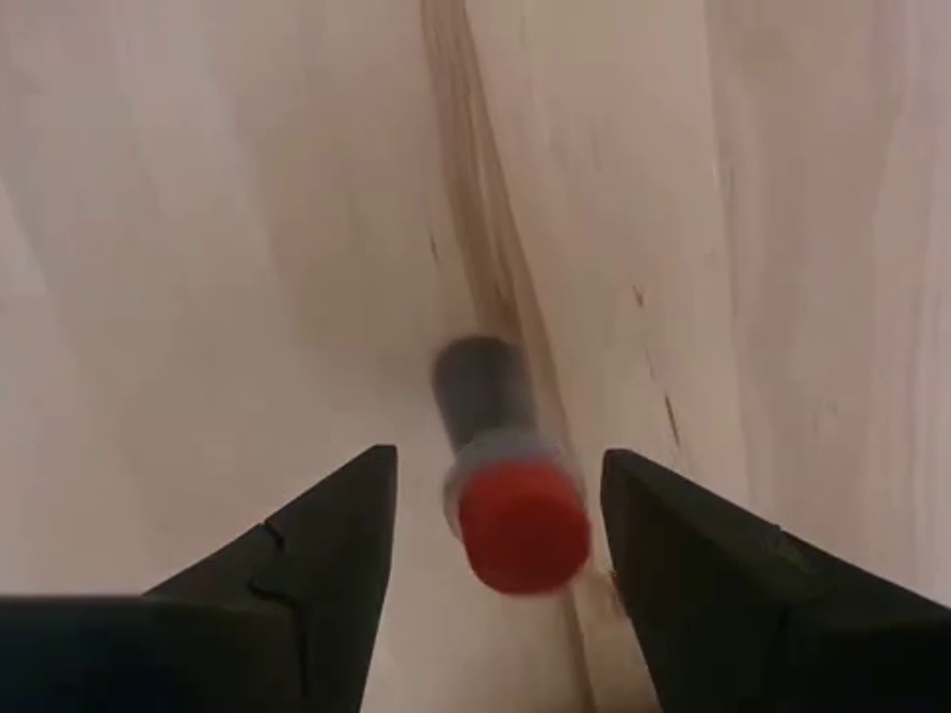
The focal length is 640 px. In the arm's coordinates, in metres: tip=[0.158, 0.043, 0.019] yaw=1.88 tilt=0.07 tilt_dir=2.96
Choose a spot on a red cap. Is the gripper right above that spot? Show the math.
Red cap: at (522, 508)
Going straight down, the gripper lands at: (514, 470)
Offset right in the picture ~ -0.003 m
Offset up in the picture ~ 0.008 m (measured parallel to the ground, though from here the point appears below the landing spot)
Picture right, in the arm's axes = (cos(yaw), sin(yaw)) = (cos(1.88), sin(1.88)) = (-0.304, 0.953)
Picture up, in the arm's axes = (-sin(yaw), cos(yaw)) = (-0.953, -0.304)
Move = offset right * picture right + offset up * picture up = -0.003 * (-0.304, 0.953) + 0.008 * (-0.953, -0.304) = (-0.007, -0.005) m
Goal = tip + move = (0.158, 0.043) + (-0.007, -0.005) = (0.151, 0.038) m
Distance to move = sqrt((-0.007)**2 + (-0.005)**2) = 0.009 m
Lined up (within 0.02 m)? 0.009 < 0.02, so yes
